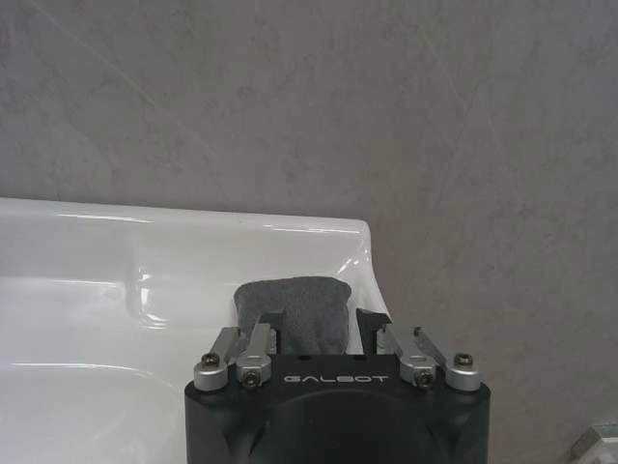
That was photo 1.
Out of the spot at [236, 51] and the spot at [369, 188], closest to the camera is the spot at [236, 51].
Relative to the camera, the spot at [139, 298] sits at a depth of thirty-three centimetres.
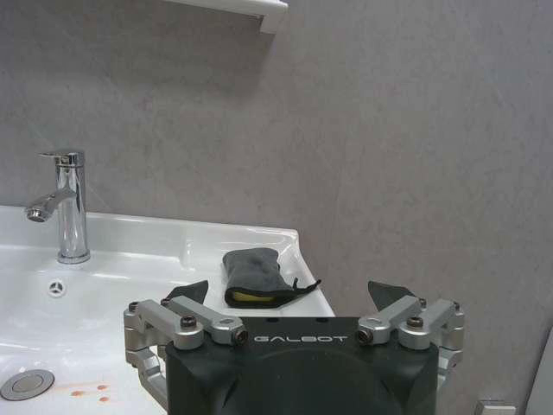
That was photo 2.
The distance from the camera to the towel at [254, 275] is fifty-two centimetres.
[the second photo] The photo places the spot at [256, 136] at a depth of sixty-five centimetres.
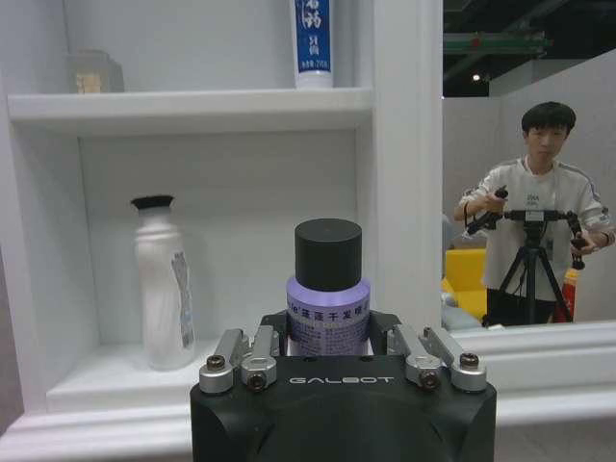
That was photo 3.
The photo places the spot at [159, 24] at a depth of thirty-four centimetres.
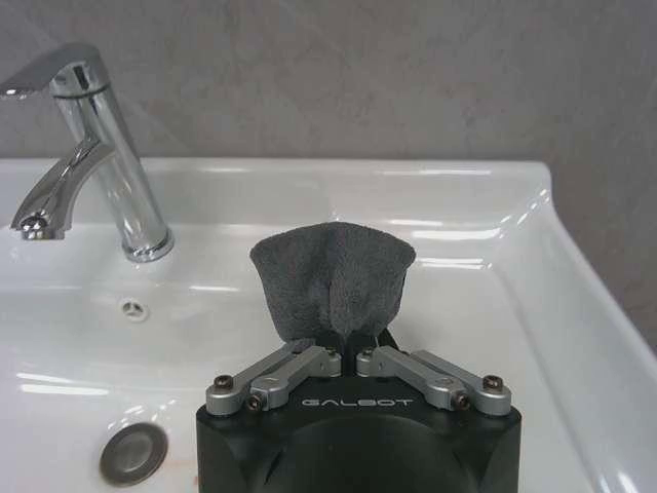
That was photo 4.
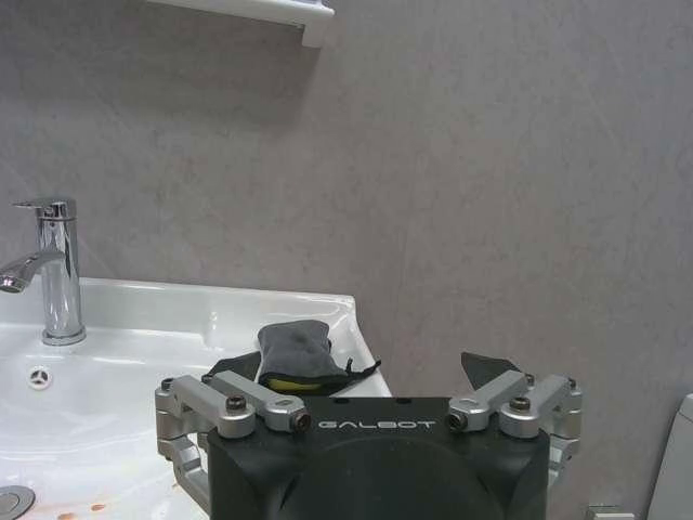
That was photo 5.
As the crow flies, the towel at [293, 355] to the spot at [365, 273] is twenty-two centimetres.
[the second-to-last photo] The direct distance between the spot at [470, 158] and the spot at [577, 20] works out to fourteen centimetres.
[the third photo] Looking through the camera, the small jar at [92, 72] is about thirty centimetres away.
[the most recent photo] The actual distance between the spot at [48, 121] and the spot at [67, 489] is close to forty-seven centimetres.
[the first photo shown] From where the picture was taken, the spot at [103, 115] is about thirty centimetres away.
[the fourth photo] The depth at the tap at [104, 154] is thirty-one centimetres.
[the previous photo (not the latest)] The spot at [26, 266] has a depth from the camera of thirty-nine centimetres.
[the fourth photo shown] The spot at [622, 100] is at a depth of thirty-seven centimetres.
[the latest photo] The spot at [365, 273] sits sixty-nine centimetres from the camera.
